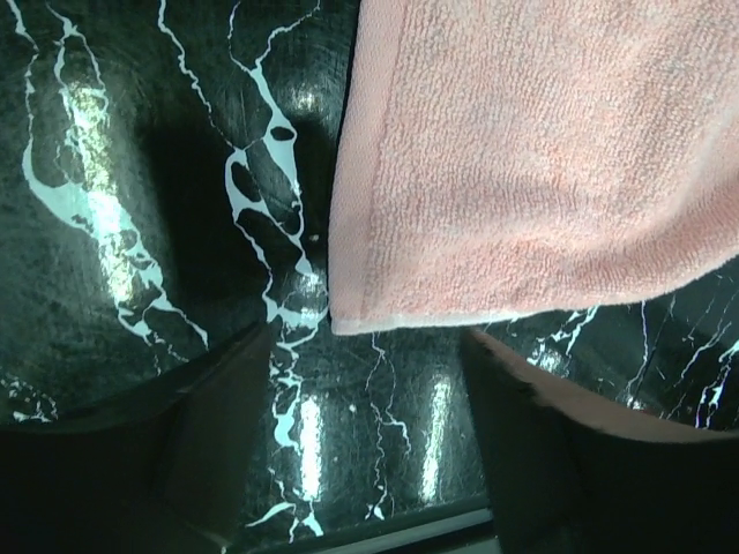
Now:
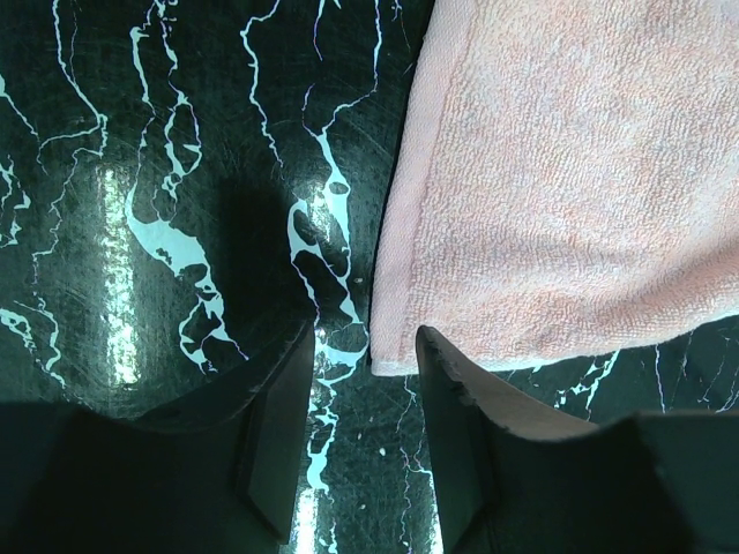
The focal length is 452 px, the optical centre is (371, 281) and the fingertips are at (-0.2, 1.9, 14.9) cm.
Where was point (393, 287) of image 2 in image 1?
[350, 242]
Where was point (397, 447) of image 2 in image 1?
[367, 403]
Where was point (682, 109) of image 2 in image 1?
[712, 16]
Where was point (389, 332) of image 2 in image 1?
[350, 291]
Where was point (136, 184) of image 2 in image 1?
[32, 140]
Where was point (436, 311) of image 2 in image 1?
[400, 266]
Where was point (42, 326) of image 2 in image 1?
out of view
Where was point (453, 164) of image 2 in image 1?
[416, 95]
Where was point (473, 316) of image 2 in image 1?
[443, 269]
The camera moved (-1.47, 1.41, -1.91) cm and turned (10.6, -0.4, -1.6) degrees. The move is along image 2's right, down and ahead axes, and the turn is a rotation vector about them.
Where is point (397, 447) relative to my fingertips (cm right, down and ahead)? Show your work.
In image 1: (367, 403)
Lens distortion: small
Without the rotation = (367, 403) rotated by (-10.6, 0.4, 1.6) degrees = (365, 498)
Parallax in y = 498 - 447 = 51 px
Pixels from centre = 498 - 281 = 217 px
Depth = (focal length × move down - pixels from centre × move ahead) / parallax = (452 × 1.41 - 217 × (-1.91)) / 51 = (637.32 - (-414.47)) / 51 = 1051.79 / 51 = 20.6 cm
Right of the camera = (x - centre x) × depth / focal length = (397 - 371) × 20.6 / 452 = 1.2 cm
Down from the camera = (y - centre y) × depth / focal length = (447 - 281) × 20.6 / 452 = 7.6 cm
Offset = (right, down, depth) - fingertips = (1.2, 7.6, 20.6) - (-0.2, 1.9, 14.9) = (1.4, 5.7, 5.7) cm
Between the fingers? no
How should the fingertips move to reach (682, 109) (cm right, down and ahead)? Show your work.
In image 1: (712, 16)
Lens distortion: small
Without the rotation = (712, 16) rotated by (-10.6, 0.4, 1.6) degrees = (694, 126)
Parallax in y = 126 - 109 = 17 px
Pixels from centre = 126 - 281 = -155 px
Depth = (focal length × move down - pixels from centre × move ahead) / parallax = (452 × 1.41 - (-155) × (-1.91)) / 17 = (637.32 - 296.05) / 17 = 341.27 / 17 = 20.1 cm
Right of the camera ≈ 14.1 cm
Down from the camera ≈ -7.8 cm
Offset = (right, down, depth) - fingertips = (14.1, -7.8, 20.1) - (-0.2, 1.9, 14.9) = (14.3, -9.7, 5.2) cm
Between the fingers? no
